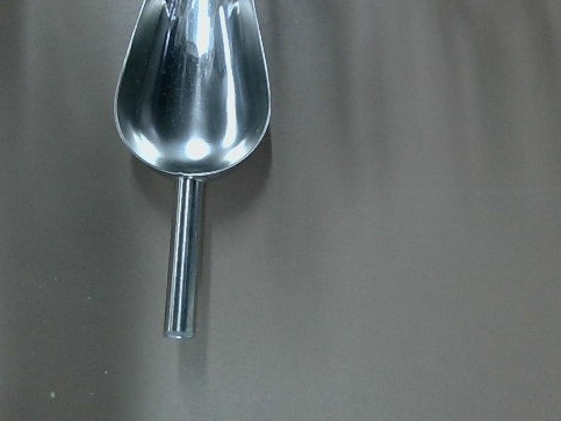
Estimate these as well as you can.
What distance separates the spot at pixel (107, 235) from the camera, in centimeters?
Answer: 35.7
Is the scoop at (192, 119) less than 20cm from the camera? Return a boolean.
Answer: False
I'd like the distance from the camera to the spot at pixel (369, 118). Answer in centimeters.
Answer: 37.8
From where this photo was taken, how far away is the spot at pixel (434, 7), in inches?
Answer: 15.2
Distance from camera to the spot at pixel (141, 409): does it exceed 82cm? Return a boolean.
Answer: False
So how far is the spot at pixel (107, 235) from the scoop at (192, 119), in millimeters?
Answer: 98
